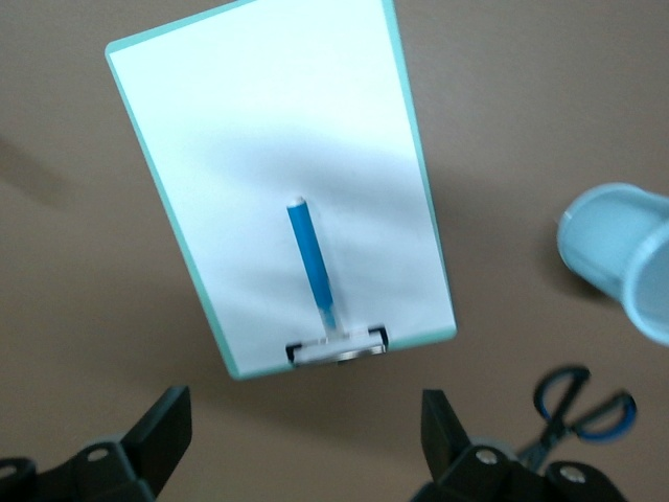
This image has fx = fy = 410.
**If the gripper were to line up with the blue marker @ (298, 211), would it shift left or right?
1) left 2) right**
1

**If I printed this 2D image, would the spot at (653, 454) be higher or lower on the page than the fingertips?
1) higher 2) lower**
2

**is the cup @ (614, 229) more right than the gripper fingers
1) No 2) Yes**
2

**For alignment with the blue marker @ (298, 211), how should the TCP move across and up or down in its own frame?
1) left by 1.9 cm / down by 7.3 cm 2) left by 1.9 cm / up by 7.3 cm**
2

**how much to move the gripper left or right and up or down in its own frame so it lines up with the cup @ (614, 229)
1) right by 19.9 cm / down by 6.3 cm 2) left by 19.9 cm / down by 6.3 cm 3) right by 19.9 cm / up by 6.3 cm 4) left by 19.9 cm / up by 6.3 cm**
3

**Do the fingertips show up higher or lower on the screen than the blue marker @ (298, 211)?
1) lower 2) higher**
1

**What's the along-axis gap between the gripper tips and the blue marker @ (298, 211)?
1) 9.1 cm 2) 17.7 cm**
2

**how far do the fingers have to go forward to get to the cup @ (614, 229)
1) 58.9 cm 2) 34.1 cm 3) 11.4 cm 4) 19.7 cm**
3

